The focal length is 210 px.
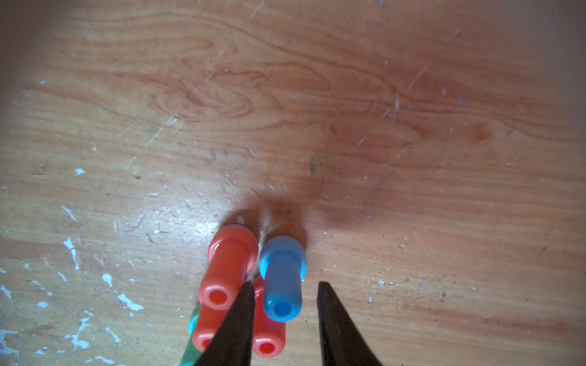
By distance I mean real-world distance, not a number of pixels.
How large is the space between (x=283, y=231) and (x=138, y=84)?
9.9cm

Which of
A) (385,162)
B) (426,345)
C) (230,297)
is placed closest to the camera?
(230,297)

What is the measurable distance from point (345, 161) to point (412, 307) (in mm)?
110

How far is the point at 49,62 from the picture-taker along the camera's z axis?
91mm

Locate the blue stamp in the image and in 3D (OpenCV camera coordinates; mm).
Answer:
(281, 278), at (-3, 43, 94)

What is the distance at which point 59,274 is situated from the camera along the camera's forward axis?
0.127m

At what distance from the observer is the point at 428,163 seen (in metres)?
0.108

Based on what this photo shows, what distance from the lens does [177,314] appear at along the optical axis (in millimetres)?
138

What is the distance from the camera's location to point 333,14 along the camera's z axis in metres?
0.087

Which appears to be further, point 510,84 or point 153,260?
point 153,260

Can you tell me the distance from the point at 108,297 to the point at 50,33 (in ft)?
0.453

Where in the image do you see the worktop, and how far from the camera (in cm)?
(317, 95), 9.7 cm

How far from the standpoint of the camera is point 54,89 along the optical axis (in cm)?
9.4

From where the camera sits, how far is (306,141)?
0.339 ft

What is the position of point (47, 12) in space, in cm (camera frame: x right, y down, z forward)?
(-10.0, -6.5, 8.5)

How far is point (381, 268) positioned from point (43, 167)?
19.5 cm

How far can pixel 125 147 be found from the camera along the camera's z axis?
103mm

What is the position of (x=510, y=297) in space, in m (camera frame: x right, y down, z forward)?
(0.150, 0.075, 0.138)

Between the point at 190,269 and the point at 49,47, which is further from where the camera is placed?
the point at 190,269
